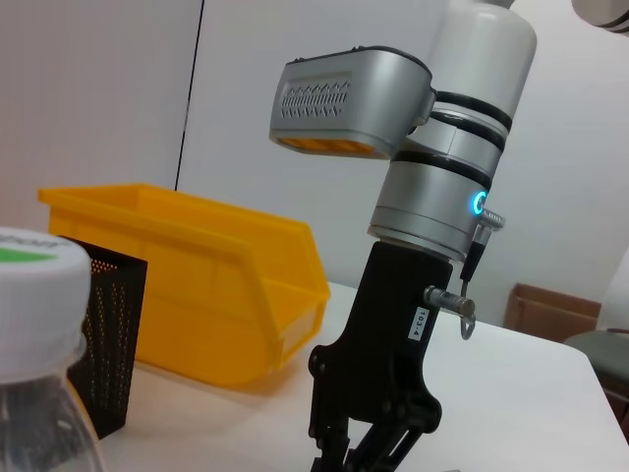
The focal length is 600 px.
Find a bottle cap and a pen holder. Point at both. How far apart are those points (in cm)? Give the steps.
Bottle cap: pixel (29, 285), depth ≈ 9.8 cm
Pen holder: pixel (113, 329), depth ≈ 35.2 cm
Gap across the image ≈ 8.2 cm
Depth gap = 35.2 - 9.8 = 25.4 cm
Straight-line distance = sqrt(gap across the image^2 + depth gap^2) = sqrt(8.2^2 + 25.4^2) = 26.7 cm
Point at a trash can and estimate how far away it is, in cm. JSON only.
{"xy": [198, 285], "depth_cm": 45.0}
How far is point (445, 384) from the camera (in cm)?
56.0
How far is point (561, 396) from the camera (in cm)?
58.5
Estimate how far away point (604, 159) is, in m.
2.385
